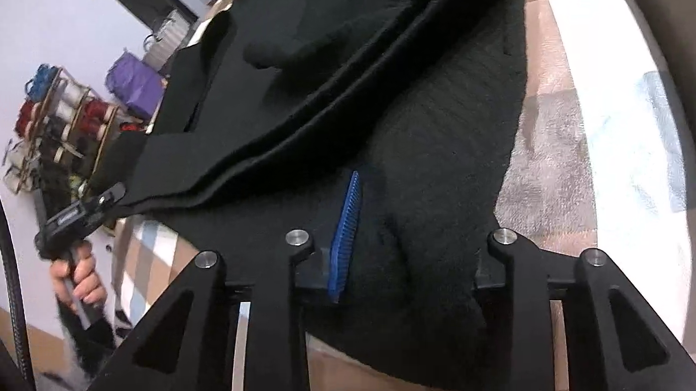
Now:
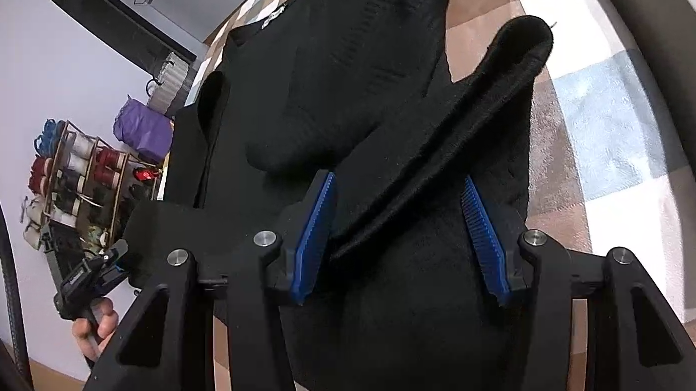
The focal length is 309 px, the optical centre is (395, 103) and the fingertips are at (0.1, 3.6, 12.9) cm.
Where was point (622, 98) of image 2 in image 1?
[649, 121]
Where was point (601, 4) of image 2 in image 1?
[635, 17]
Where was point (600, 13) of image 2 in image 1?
[634, 27]
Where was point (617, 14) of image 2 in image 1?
[651, 33]
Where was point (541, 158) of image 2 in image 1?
[556, 174]
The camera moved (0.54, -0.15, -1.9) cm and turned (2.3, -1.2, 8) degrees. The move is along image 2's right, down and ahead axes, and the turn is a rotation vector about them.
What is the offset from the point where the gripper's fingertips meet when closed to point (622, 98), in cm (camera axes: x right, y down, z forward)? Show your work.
Match in image 1: (649, 121)
Lens distortion: too large to triangulate
Depth ≈ 11.6 cm
Right of the camera ≈ 10.6 cm
Down from the camera ≈ -0.3 cm
Offset = (right, down, depth) - fingertips = (10.6, -0.3, 11.6) - (0.1, 3.6, 12.9) = (10.5, -3.9, -1.3) cm
Between the fingers? no
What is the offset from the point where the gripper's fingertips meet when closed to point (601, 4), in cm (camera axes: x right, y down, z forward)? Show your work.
Match in image 1: (635, 17)
Lens distortion: too large to triangulate
Depth ≈ 14.1 cm
Right of the camera ≈ 11.8 cm
Down from the camera ≈ -5.7 cm
Offset = (right, down, depth) - fingertips = (11.8, -5.7, 14.1) - (0.1, 3.6, 12.9) = (11.7, -9.3, 1.2) cm
Between the fingers? no
